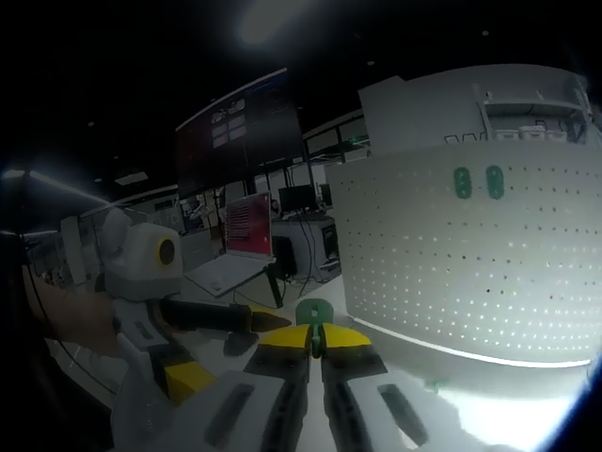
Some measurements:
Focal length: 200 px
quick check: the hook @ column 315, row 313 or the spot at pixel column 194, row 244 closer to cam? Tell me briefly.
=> Closer: the hook @ column 315, row 313
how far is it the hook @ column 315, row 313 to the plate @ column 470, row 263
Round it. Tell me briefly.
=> 26 cm or so.
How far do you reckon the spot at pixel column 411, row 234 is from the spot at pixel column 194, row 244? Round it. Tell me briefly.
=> Somewhere around 450 cm.
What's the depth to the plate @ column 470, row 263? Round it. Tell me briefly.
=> About 23 cm.
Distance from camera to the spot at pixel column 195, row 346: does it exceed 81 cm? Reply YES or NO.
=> NO
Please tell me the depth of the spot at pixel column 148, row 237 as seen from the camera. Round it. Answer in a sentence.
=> It's about 12 cm away.
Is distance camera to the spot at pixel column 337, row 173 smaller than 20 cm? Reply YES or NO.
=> NO
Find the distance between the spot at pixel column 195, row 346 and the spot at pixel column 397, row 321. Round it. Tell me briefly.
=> 51 cm
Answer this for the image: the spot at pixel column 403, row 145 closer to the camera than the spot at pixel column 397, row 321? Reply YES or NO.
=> NO
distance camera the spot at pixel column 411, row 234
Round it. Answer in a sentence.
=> The camera is 30 cm from the spot at pixel column 411, row 234.
